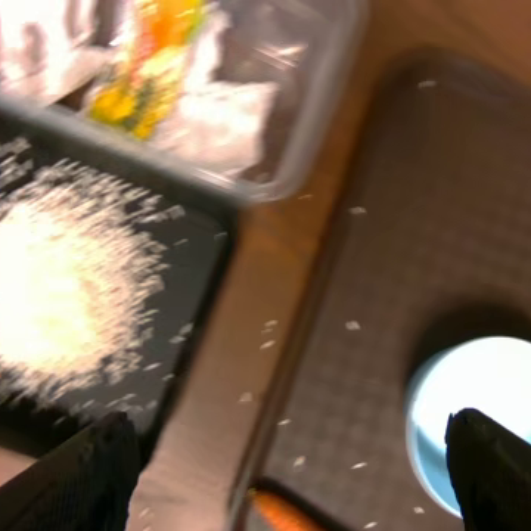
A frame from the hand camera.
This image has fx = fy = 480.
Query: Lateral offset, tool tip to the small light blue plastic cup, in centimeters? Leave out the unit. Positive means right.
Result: 15.3
